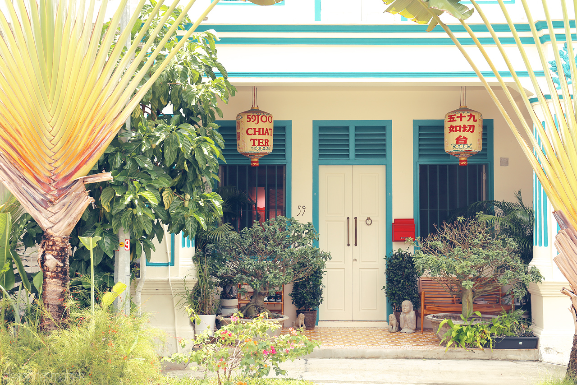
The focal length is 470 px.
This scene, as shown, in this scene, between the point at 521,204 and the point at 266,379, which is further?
the point at 521,204

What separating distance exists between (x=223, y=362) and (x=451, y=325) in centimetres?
331

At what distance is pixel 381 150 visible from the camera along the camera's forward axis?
7.46 metres

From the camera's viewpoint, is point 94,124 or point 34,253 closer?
point 94,124

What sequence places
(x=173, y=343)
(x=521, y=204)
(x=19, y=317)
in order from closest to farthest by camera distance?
1. (x=19, y=317)
2. (x=173, y=343)
3. (x=521, y=204)

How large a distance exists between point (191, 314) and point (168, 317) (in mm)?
313

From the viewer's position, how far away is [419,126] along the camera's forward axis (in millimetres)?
7492

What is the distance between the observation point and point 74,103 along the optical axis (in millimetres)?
3104

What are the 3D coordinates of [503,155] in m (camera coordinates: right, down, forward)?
(3.37, -0.57, 7.43)

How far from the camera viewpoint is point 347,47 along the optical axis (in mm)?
5953

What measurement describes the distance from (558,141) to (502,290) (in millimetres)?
4141

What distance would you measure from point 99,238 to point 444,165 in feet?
18.2

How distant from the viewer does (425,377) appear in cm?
509

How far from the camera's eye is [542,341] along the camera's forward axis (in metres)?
5.66

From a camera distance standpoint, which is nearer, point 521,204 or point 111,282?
point 111,282

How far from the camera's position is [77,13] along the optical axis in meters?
3.23

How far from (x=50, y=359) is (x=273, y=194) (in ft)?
15.4

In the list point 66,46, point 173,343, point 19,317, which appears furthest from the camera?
point 173,343

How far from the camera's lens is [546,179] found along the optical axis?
3.56 meters

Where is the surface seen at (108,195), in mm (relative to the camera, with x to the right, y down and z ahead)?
(-1511, 23, 3990)

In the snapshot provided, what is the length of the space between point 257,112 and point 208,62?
1961 mm

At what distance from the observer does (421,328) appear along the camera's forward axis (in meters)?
6.71

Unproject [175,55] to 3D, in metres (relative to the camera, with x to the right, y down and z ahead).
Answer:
(-1.06, -1.28, 4.45)
